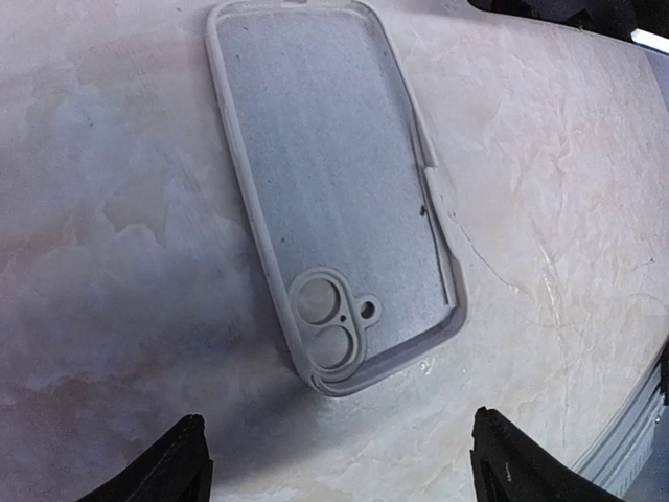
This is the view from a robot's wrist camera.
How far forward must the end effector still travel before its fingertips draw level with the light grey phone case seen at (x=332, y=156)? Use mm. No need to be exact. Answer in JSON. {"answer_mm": 76}
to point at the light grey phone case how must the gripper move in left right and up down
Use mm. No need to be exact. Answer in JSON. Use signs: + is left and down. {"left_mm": 2, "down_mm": -59}
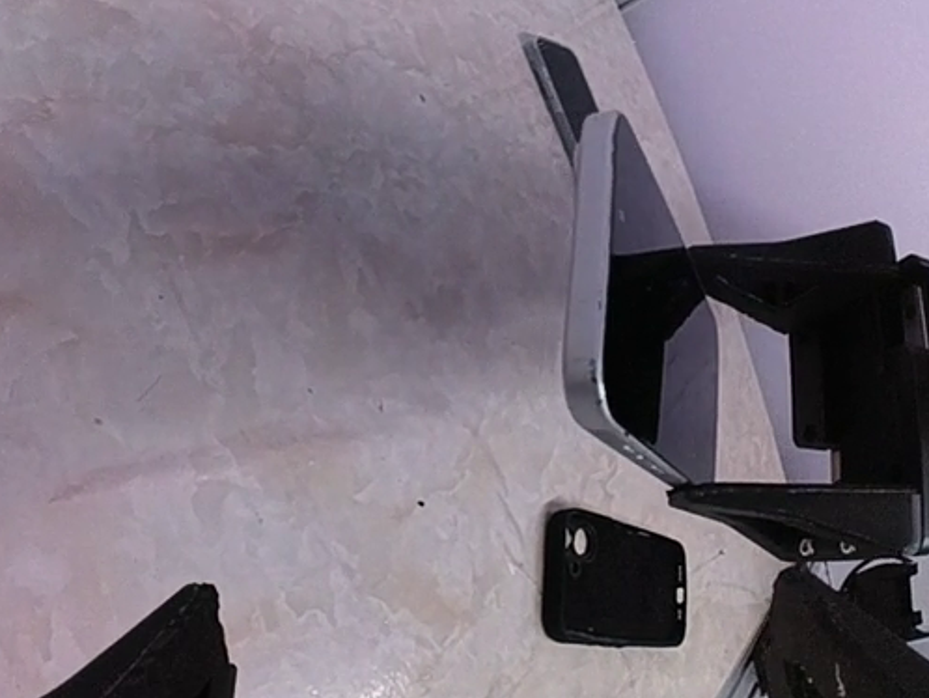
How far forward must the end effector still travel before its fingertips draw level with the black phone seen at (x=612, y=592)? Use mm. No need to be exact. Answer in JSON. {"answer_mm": 183}
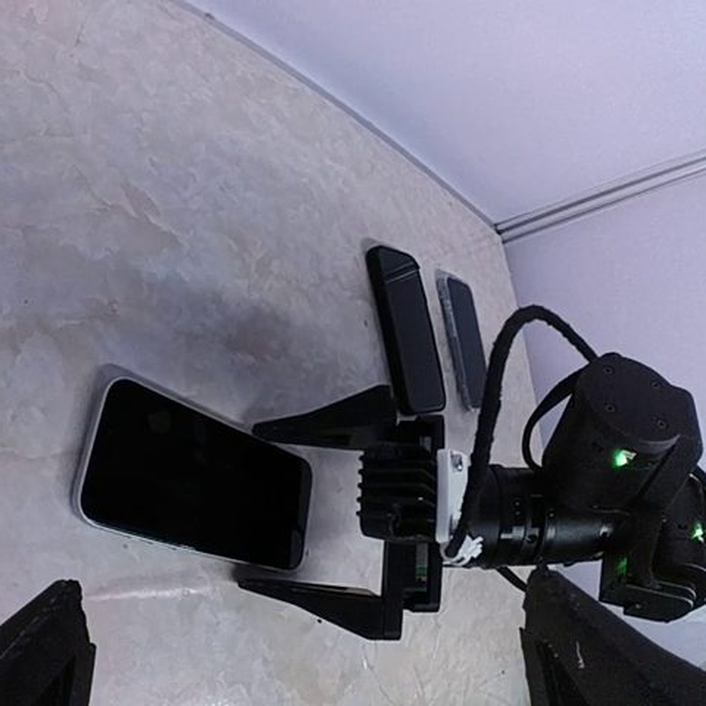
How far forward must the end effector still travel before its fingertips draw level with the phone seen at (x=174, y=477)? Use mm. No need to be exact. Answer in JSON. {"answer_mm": 132}
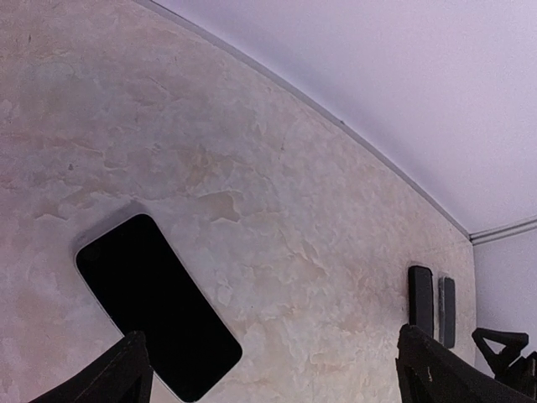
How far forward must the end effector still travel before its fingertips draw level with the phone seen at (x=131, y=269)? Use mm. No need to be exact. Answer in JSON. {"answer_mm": 93}
